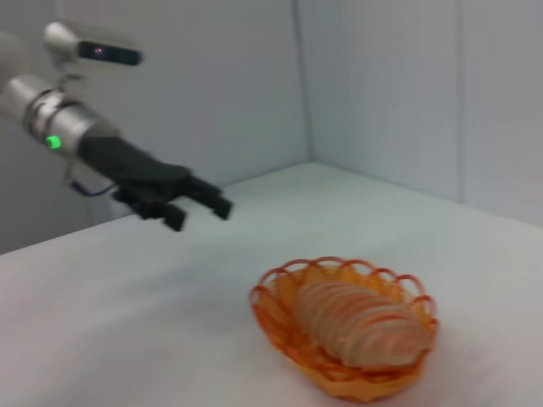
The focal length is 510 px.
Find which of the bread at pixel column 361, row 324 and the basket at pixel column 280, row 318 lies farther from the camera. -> the basket
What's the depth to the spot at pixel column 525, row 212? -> roughly 605mm
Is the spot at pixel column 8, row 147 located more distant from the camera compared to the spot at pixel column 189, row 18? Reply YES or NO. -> YES
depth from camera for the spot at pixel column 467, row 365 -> roughly 396mm
